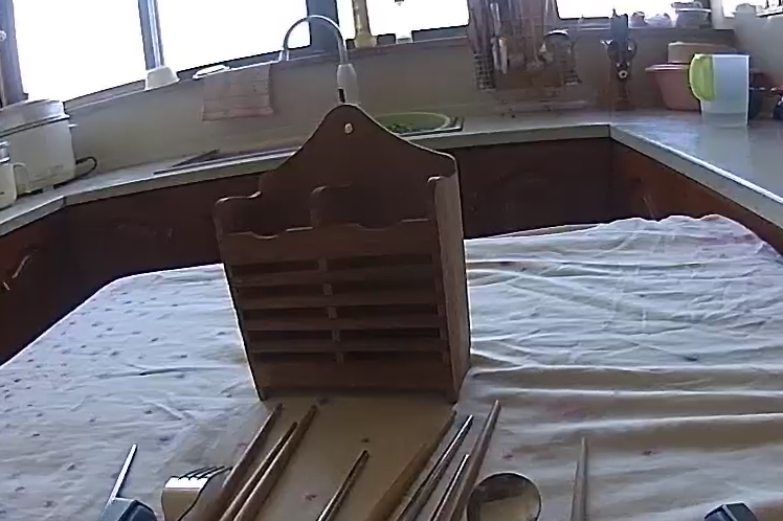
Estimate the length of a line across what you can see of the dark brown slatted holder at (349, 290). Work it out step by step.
True size ~ 19.2 cm
Edges: (331, 109), (349, 394)
Apparent size = sqrt((349 - 331)**2 + (394 - 109)**2) = 286 px
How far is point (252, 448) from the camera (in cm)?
36.6
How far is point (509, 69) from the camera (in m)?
1.681
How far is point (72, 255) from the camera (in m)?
1.571
